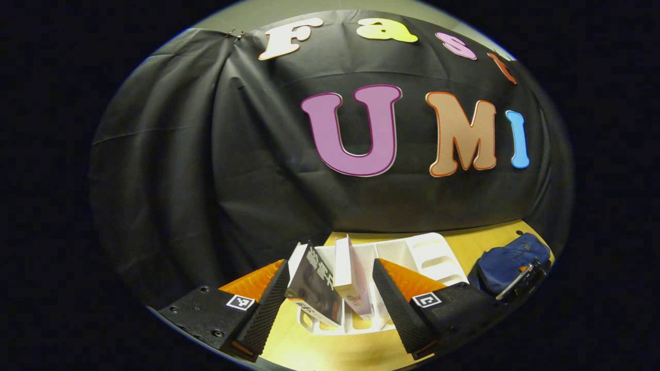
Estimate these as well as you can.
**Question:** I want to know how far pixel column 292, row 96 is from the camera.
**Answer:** The camera is 448 millimetres from pixel column 292, row 96.

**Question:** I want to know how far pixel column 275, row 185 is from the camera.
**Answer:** The camera is 585 millimetres from pixel column 275, row 185.

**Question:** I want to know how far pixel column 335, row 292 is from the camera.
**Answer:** The camera is 341 millimetres from pixel column 335, row 292.

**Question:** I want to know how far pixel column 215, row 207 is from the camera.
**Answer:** The camera is 465 millimetres from pixel column 215, row 207.

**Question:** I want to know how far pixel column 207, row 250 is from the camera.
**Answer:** The camera is 403 millimetres from pixel column 207, row 250.

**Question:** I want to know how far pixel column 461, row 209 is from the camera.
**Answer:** The camera is 494 millimetres from pixel column 461, row 209.

